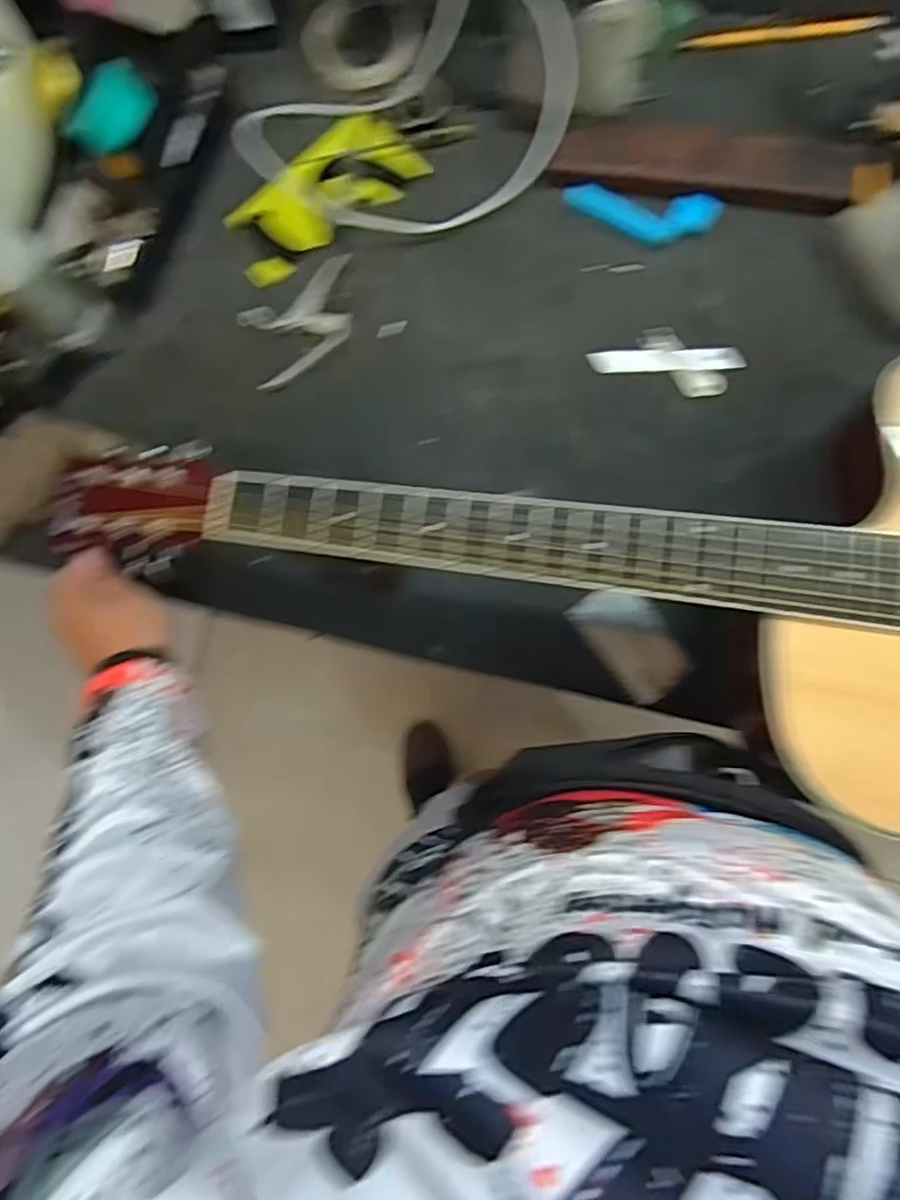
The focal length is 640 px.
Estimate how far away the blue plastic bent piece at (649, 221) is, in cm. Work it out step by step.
Edges: (562, 200), (722, 216)
Physical span: about 13.0 cm
Span in the image = sqrt((722 - 562)^2 + (216 - 200)^2) = 161 px
Distance from the camera = focal length * physical span / span in the image = 640 * 13.0 / 161 = 51.7 cm
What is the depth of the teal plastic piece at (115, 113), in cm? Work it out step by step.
Edges: (138, 67), (87, 153)
Physical span: about 8.0 cm
Span in the image = sqrt((138 - 87)^2 + (153 - 67)^2) = 100 px
Distance from the camera = focal length * physical span / span in the image = 640 * 8.0 / 100 = 51.2 cm
